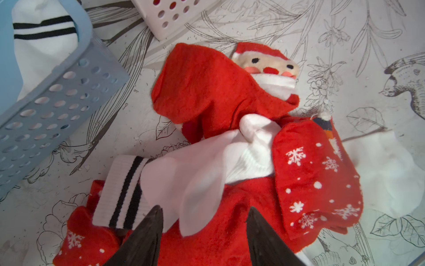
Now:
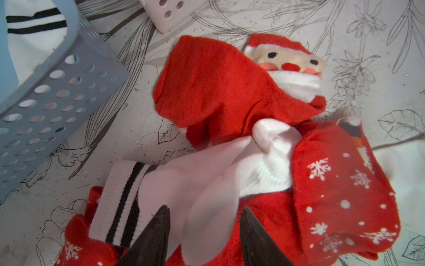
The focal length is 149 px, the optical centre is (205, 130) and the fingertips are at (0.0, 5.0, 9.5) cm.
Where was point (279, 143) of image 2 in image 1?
[261, 134]
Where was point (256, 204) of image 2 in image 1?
[243, 187]
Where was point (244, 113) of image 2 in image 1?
[232, 109]
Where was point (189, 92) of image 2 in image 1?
[184, 92]
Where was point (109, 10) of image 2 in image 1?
[111, 19]
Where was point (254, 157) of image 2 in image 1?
[240, 147]
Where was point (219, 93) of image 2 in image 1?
[210, 92]
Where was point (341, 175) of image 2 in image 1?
[314, 161]
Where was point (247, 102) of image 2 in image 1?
[234, 99]
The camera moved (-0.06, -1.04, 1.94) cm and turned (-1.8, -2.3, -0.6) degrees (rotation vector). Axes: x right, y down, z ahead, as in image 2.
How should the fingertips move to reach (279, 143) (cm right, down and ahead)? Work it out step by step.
In image 1: (261, 134)
Lens distortion: small
With the camera's turn undone = (261, 134) rotated by (1.8, 2.3, 0.6) degrees = (268, 130)
Shift in y = 130 − 143 = -13 px
Pixels from centre = 130 − 130 = 0 px
Depth = (focal length × move down − pixels from centre × move ahead) / shift = (149 × (-1.04) − 0 × 1.94) / (-13) = (-154.96 − 0) / (-13) = -154.96 / (-13) = 11.9 cm
Right of the camera = (x − centre x) × depth / focal length = (279 − 205) × 11.9 / 149 = 5.9 cm
Down from the camera = (y − centre y) × depth / focal length = (143 − 130) × 11.9 / 149 = 1.0 cm
From the fingertips = (right, down, depth) − fingertips = (5.9, 1.0, 11.9) − (0.0, 5.0, 9.5) = (5.9, -4.0, 2.4) cm
Between the fingers? no
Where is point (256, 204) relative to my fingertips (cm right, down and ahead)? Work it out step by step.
In image 1: (243, 187)
Lens distortion: small
With the camera's turn undone = (243, 187) rotated by (1.8, 2.3, 0.6) degrees = (248, 183)
Shift in y = 183 − 204 = -21 px
Pixels from centre = 183 − 130 = 53 px
Depth = (focal length × move down − pixels from centre × move ahead) / shift = (149 × (-1.04) − 53 × 1.94) / (-21) = (-154.96 − 102.82) / (-21) = -257.78 / (-21) = 12.3 cm
Right of the camera ≈ 4.3 cm
Down from the camera ≈ 5.7 cm
From the fingertips = (right, down, depth) − fingertips = (4.3, 5.7, 12.3) − (0.0, 5.0, 9.5) = (4.3, 0.7, 2.8) cm
Between the fingers? no
